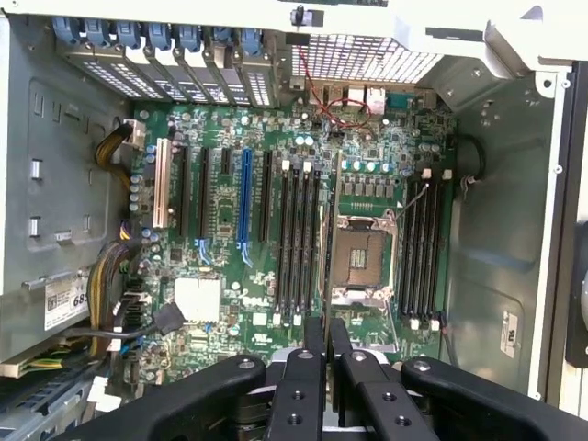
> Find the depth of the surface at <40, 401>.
0.281 metres
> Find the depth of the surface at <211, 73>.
0.273 metres
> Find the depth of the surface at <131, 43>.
0.237 metres
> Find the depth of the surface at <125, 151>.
0.346 metres
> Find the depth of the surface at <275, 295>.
0.360 metres
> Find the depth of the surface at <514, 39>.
0.211 metres
